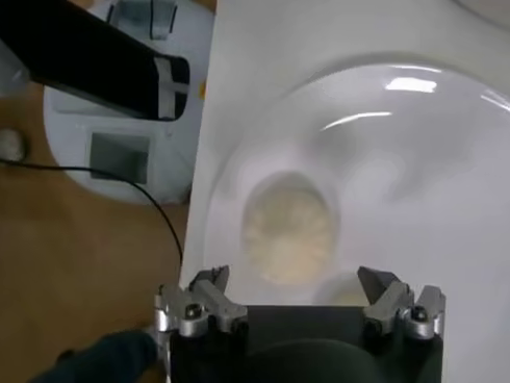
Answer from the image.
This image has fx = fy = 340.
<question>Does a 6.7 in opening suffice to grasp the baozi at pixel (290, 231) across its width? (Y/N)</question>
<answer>Y</answer>
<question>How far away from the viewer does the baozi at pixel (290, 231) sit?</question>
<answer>31.1 cm</answer>
